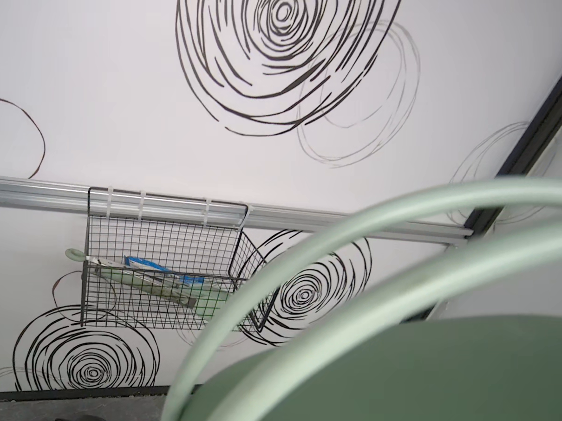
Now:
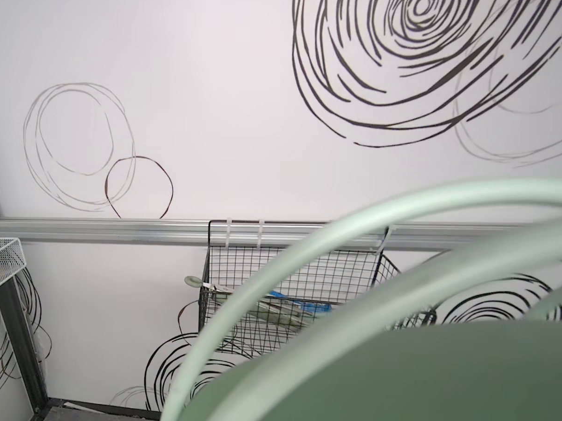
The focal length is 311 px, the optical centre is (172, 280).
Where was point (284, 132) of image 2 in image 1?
[166, 105]
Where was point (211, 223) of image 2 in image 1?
[91, 191]
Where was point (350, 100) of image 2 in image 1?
[224, 85]
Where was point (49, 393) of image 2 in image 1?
out of view
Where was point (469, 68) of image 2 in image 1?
[309, 80]
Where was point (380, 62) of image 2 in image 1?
[249, 55]
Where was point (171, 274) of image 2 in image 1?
[46, 244]
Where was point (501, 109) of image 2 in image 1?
[325, 120]
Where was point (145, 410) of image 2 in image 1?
[14, 391]
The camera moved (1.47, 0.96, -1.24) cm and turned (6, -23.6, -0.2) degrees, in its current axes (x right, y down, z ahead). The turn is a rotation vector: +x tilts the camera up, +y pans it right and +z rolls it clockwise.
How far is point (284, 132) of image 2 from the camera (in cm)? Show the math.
Match in image 1: (166, 105)
Lens distortion: small, but non-square pixels can throw off triangulation
Depth ≈ 45.4 cm
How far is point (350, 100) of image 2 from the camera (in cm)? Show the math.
Match in image 1: (224, 85)
Lens distortion: small, but non-square pixels can throw off triangulation
Depth ≈ 42.2 cm
